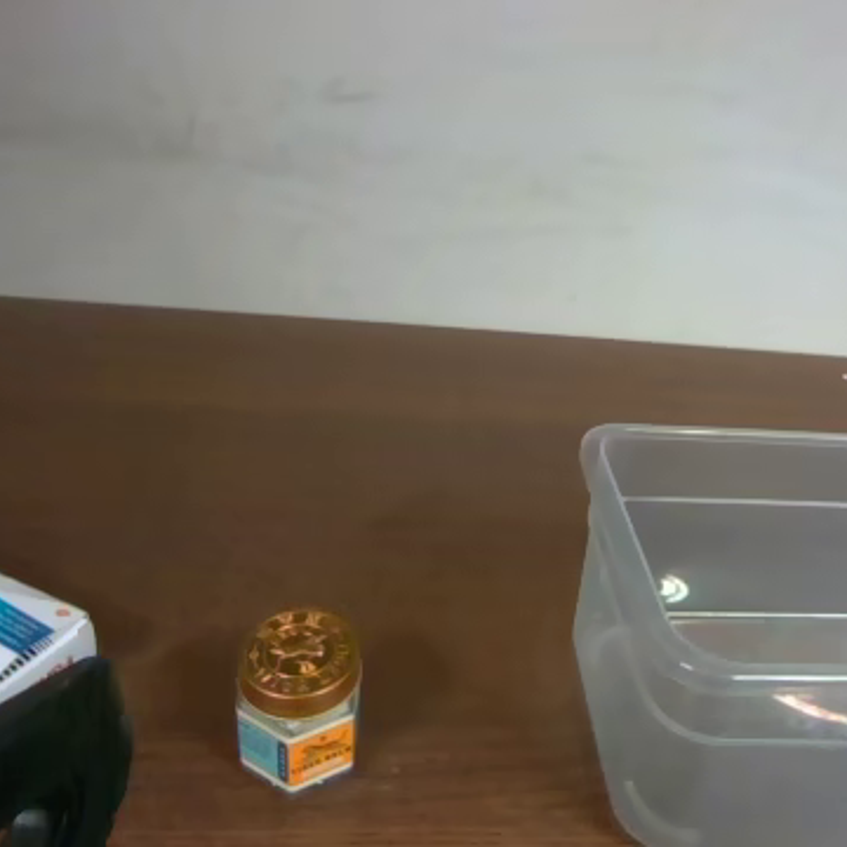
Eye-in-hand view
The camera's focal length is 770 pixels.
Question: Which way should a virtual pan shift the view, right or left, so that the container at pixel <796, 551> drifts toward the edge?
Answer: Left.

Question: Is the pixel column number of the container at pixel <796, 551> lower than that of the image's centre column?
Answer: No.

